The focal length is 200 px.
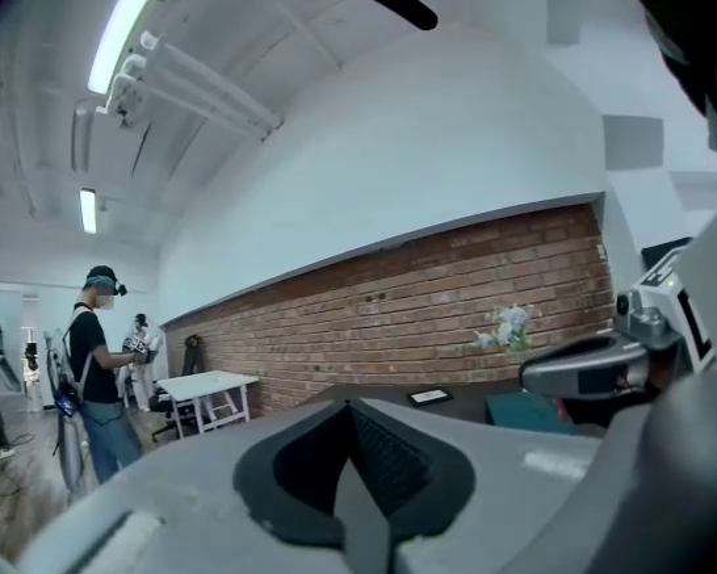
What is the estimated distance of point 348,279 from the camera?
1047 mm

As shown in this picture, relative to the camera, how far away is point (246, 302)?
141.8 cm

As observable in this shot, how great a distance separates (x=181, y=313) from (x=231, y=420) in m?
1.63

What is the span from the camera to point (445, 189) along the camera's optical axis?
73.3cm

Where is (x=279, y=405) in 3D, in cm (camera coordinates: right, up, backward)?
(-53.6, -81.7, -116.2)

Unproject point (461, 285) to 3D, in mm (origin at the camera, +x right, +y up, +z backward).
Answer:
(441, 8, -807)

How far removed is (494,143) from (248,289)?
63.06 inches

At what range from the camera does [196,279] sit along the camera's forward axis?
65.38 inches

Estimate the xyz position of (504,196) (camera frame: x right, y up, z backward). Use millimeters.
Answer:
(554, 342, -632)

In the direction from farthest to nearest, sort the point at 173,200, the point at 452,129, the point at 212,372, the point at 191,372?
the point at 173,200 → the point at 191,372 → the point at 212,372 → the point at 452,129

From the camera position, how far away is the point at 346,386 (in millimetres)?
935

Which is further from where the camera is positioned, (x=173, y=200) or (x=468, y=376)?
(x=173, y=200)

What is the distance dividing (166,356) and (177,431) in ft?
6.44

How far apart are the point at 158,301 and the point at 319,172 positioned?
363.8 centimetres

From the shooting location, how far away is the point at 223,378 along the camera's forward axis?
1208mm

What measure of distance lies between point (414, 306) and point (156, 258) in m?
4.32

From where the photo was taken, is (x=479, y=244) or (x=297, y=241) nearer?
(x=479, y=244)

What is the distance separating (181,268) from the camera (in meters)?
1.91

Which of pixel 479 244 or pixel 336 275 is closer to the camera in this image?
pixel 479 244

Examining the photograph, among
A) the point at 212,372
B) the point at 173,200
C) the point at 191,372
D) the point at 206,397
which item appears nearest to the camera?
the point at 206,397

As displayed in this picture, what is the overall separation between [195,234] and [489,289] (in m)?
2.71

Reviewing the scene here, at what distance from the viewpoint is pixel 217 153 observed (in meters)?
1.58

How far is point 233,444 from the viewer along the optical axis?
55 mm
